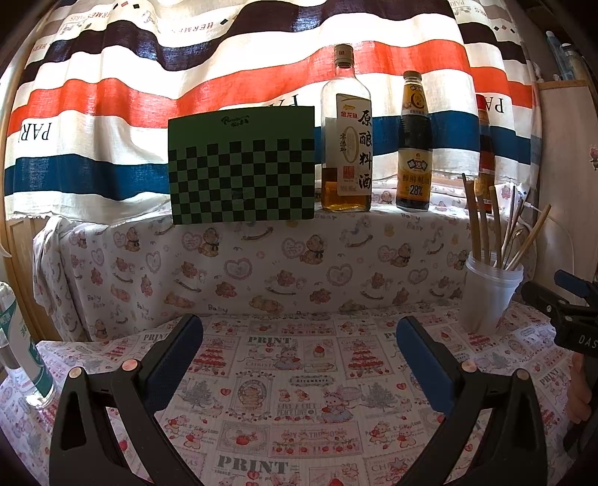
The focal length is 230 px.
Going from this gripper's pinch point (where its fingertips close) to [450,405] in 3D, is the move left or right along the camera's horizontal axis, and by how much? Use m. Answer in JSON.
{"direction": "right", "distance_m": 0.051}

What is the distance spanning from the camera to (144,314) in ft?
0.970

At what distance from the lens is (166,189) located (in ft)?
1.017

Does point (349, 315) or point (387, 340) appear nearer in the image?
point (387, 340)

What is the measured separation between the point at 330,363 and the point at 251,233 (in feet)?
0.585

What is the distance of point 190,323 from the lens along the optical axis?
9.4 cm

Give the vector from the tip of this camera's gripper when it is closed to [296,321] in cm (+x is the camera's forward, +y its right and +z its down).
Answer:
(17.9, -0.1, 6.5)

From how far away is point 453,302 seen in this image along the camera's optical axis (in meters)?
0.328

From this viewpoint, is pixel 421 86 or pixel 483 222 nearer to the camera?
pixel 483 222

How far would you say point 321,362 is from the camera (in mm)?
230

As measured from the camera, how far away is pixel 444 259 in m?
0.315

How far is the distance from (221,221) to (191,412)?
8.19 inches

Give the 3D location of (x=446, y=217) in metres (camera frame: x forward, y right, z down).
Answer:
(0.298, 0.230, -0.051)

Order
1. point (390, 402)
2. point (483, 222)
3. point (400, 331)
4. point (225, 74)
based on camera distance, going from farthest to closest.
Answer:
1. point (225, 74)
2. point (483, 222)
3. point (390, 402)
4. point (400, 331)

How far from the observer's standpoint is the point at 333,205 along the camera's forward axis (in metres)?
0.297

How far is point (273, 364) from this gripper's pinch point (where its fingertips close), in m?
0.134

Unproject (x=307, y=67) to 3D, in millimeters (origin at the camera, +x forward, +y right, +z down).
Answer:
(283, 16, -292)

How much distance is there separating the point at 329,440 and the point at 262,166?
0.271 m

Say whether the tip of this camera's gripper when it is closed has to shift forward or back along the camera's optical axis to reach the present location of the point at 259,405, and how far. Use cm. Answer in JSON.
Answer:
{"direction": "forward", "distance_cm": 4.2}

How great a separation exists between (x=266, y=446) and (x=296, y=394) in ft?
0.210

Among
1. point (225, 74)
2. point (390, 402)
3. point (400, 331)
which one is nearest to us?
point (400, 331)

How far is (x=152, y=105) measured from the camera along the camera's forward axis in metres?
0.258

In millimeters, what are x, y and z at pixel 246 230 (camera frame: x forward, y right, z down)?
(276, -62, -24)

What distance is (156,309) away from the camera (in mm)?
293

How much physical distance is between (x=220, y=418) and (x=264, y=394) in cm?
4.9

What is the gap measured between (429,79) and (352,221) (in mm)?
291
